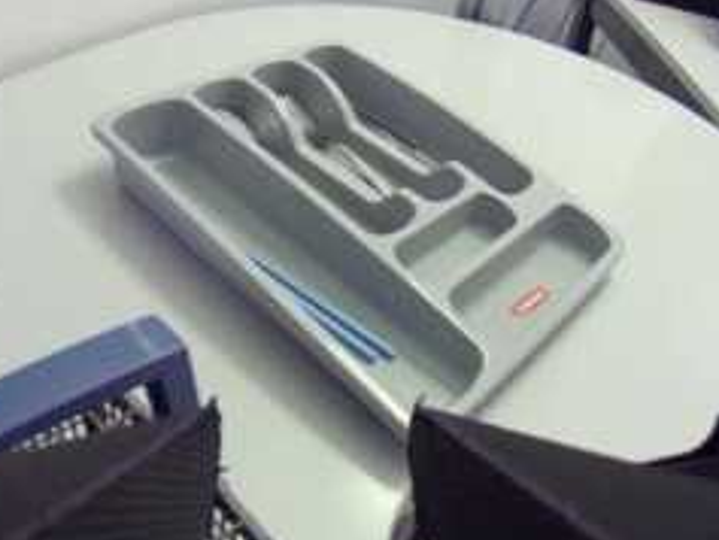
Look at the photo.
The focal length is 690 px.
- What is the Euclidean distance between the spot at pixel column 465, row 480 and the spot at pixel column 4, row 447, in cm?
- 11.8 cm
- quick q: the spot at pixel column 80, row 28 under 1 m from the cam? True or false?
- True
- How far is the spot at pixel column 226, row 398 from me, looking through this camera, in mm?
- About 418 mm from the camera.
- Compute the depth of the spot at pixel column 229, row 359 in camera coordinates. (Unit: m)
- Somewhere near 0.440 m.
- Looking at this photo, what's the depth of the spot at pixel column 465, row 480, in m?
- 0.083 m or so.
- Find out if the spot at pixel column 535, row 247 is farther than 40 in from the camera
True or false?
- False
